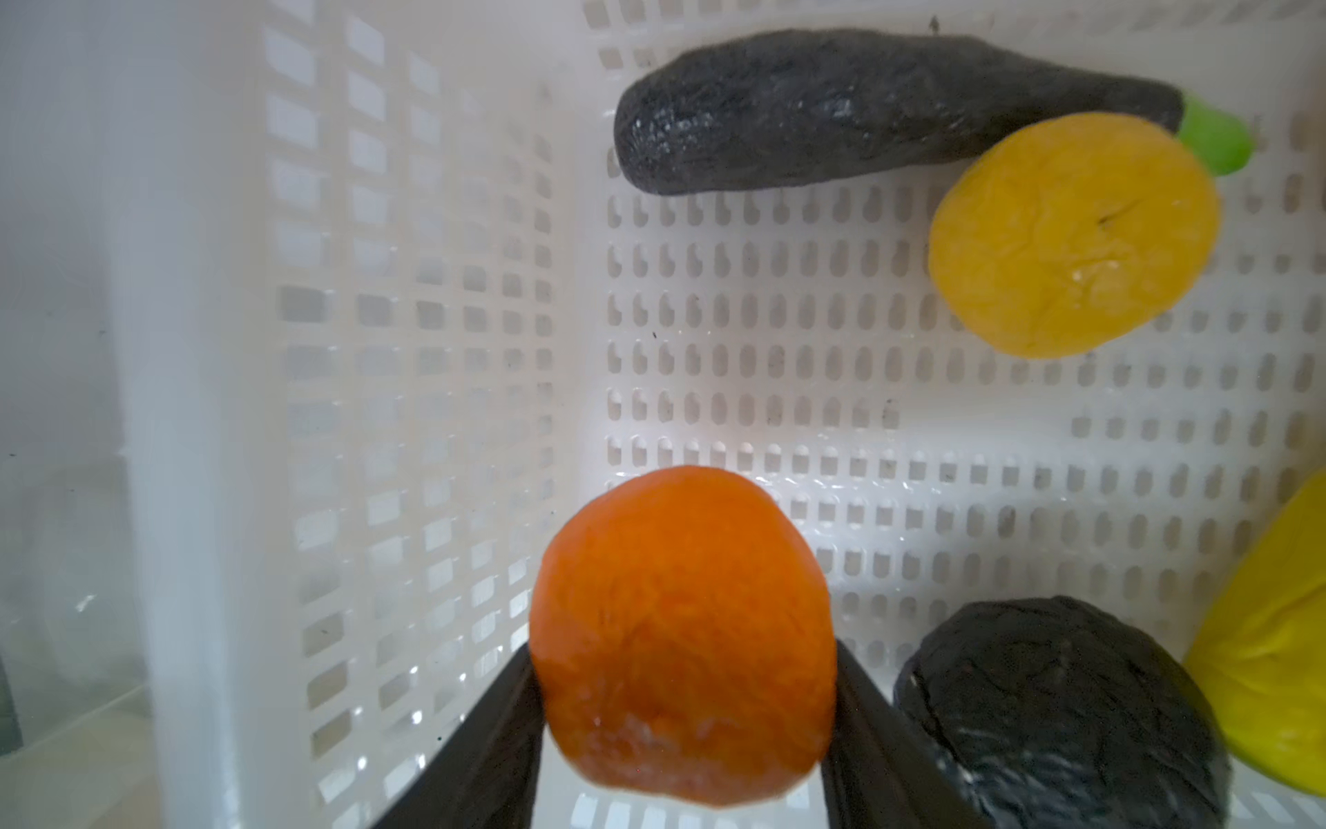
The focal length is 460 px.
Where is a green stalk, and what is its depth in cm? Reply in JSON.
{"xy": [1216, 136], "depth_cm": 11.9}
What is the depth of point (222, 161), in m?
0.07
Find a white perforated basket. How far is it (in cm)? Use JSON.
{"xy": [430, 360], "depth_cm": 11.2}
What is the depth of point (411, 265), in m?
0.11
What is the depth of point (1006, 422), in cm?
15.1
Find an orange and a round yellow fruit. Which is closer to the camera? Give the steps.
Orange: at (682, 617), depth: about 7.3 cm
Round yellow fruit: at (1069, 237), depth: about 10.0 cm
Compare the depths: 7.3 < 10.0
Closer to the camera: orange
